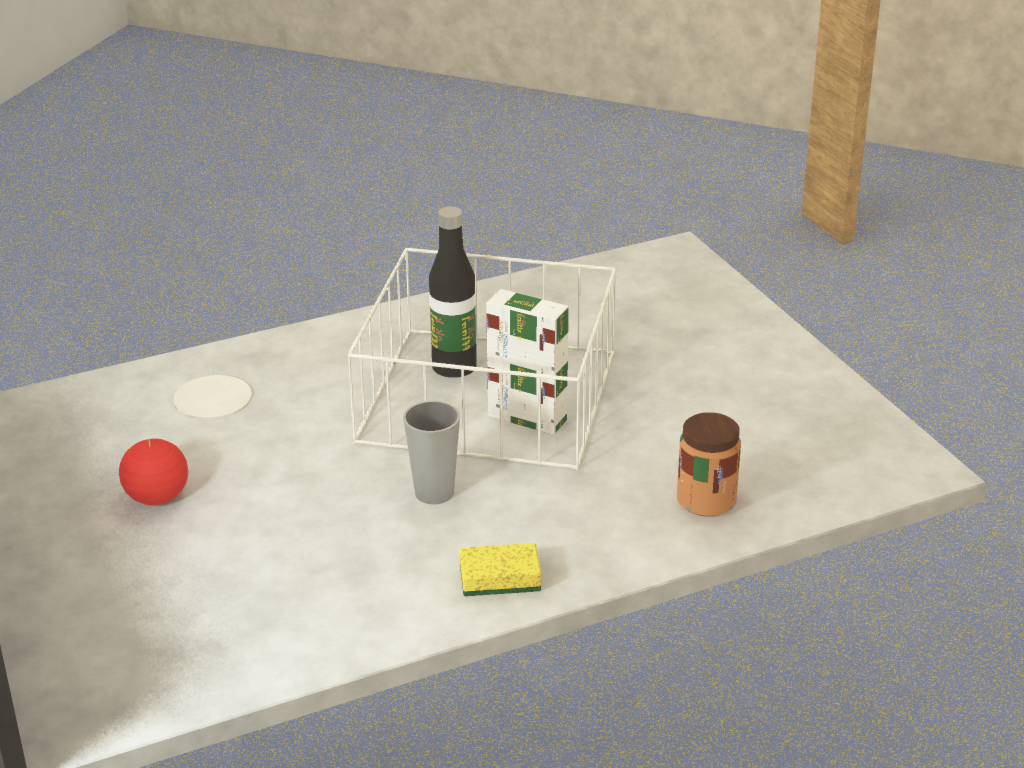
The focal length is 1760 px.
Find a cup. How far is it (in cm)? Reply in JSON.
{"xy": [432, 449], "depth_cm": 205.1}
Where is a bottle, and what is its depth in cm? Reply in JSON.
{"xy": [452, 299], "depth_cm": 227.5}
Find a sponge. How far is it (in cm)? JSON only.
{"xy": [500, 569], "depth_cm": 195.7}
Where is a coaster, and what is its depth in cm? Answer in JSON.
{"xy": [212, 397], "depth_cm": 229.6}
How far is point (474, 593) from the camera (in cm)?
195.8
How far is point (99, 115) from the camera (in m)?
5.15
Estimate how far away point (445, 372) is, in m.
2.34
